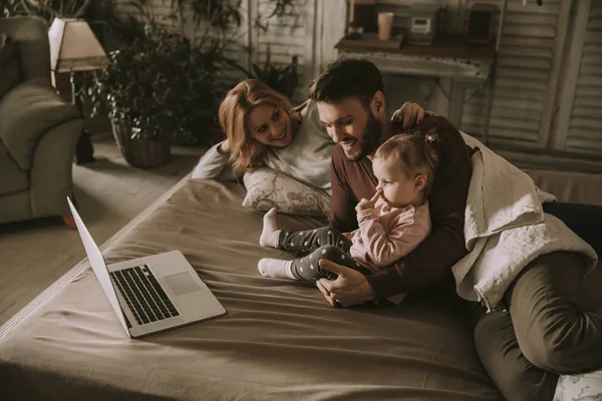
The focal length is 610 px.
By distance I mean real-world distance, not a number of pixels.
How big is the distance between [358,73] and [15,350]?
3.65ft

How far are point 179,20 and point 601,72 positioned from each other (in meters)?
2.59

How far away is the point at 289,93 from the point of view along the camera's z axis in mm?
3850

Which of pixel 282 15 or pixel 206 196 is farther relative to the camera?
pixel 282 15

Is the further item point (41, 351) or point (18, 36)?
point (18, 36)

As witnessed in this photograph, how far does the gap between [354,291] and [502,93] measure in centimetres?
253

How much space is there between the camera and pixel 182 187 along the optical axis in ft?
7.56

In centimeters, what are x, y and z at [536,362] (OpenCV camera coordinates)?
(48, 33, 126)

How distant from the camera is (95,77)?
357cm

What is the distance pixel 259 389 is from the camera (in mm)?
1289

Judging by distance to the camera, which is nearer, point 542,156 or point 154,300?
point 154,300

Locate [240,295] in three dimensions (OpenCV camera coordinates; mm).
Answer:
(-162, 253, 1635)

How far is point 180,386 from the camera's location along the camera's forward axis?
1.32 meters

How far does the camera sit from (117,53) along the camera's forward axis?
3461mm

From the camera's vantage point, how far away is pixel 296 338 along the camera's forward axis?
1.45 metres

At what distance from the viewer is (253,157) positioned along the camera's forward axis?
2.24m

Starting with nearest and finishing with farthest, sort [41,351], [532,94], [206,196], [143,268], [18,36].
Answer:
[41,351]
[143,268]
[206,196]
[18,36]
[532,94]

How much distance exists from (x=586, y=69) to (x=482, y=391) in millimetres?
2762

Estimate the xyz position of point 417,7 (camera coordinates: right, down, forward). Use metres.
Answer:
(0.67, -1.11, 3.53)

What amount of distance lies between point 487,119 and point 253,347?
2711mm

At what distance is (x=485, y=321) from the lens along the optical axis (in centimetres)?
146

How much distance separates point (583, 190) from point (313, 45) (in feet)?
7.13

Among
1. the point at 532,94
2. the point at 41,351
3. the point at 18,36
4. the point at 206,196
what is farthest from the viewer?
the point at 532,94
